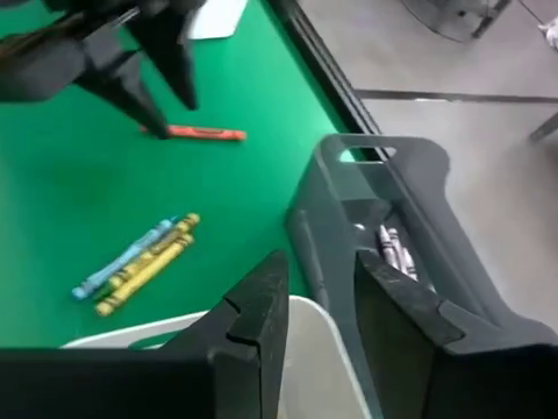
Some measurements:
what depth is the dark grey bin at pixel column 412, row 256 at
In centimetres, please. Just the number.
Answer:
34.3
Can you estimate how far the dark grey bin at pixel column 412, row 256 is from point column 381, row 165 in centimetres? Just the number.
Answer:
8.8
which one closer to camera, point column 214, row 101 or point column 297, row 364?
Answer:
point column 297, row 364
